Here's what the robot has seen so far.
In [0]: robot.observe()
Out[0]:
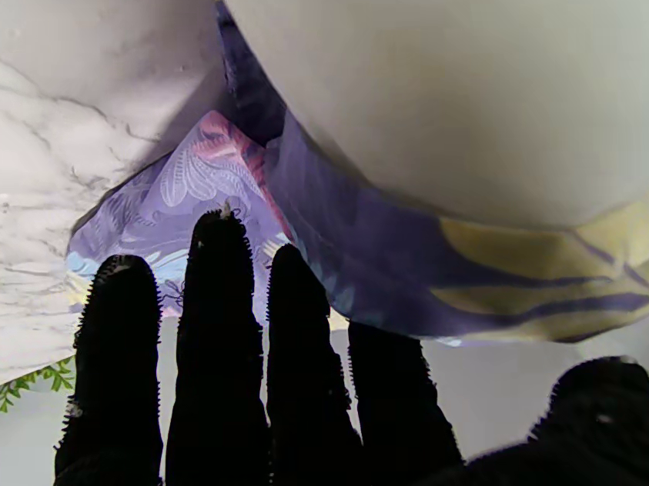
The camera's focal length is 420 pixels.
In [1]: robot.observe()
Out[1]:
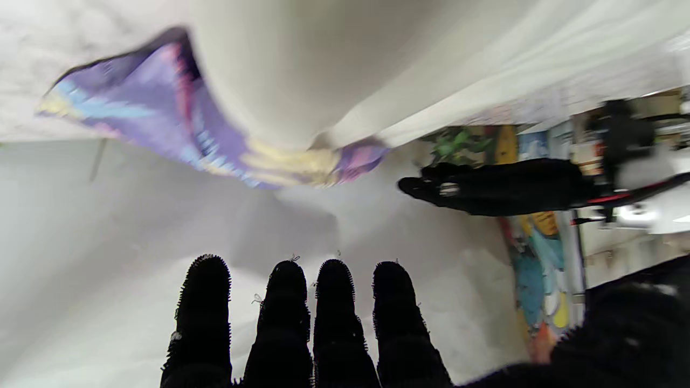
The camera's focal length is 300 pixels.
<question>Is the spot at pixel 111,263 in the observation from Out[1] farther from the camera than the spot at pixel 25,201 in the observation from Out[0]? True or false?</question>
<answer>True</answer>
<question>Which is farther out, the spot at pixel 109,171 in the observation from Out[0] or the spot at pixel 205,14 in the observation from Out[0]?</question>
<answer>The spot at pixel 109,171 in the observation from Out[0]</answer>
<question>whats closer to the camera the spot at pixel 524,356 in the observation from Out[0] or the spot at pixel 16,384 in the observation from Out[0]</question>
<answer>The spot at pixel 16,384 in the observation from Out[0]</answer>
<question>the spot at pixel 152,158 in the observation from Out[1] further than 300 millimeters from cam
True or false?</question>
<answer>True</answer>
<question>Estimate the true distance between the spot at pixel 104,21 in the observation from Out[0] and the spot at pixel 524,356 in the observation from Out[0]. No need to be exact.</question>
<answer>~682 millimeters</answer>
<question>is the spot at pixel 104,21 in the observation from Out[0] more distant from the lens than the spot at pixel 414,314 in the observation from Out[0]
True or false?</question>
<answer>True</answer>
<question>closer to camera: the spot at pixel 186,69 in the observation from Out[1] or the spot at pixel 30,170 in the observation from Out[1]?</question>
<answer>The spot at pixel 186,69 in the observation from Out[1]</answer>
